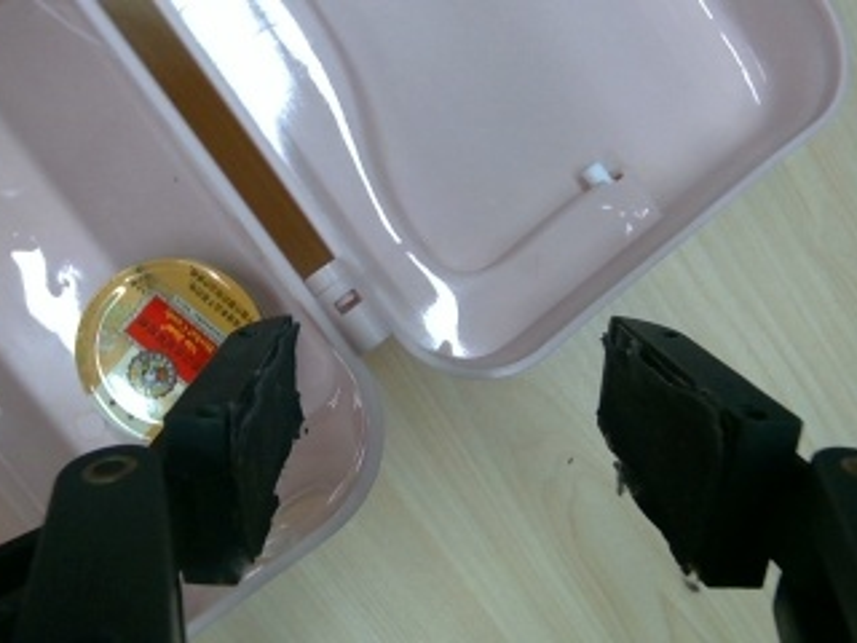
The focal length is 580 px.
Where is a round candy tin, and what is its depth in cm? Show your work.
Pixel: (159, 317)
Opposite edges: (95, 398), (210, 268)
Size in the image = √((210 - 95)² + (398 - 268)²) = 174 px
Real size ≈ 6.3 cm
Depth = focal length × real size / size in the image = 580 × 6.3 / 174 = 21.0 cm
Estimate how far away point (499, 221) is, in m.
0.16
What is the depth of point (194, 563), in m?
0.07
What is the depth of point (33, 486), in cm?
23.1
